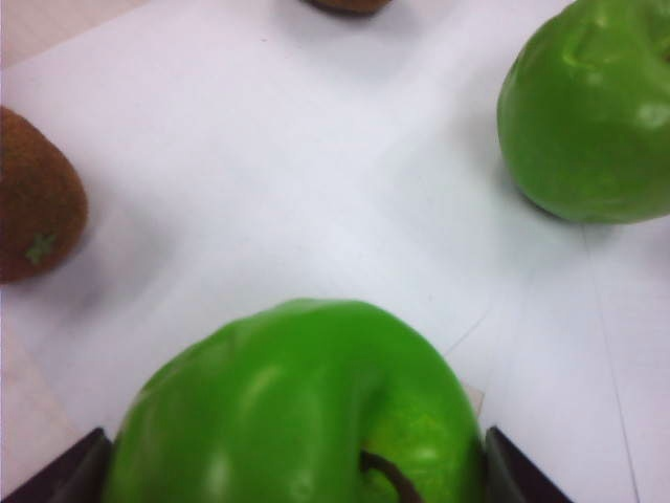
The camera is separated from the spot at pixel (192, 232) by 6.7 inches.
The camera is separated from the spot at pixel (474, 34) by 8.9 inches.
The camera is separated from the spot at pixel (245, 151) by 7.4 inches.
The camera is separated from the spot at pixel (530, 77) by 6.3 inches.
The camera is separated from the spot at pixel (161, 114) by 7.6 inches.
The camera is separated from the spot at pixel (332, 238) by 6.9 inches.
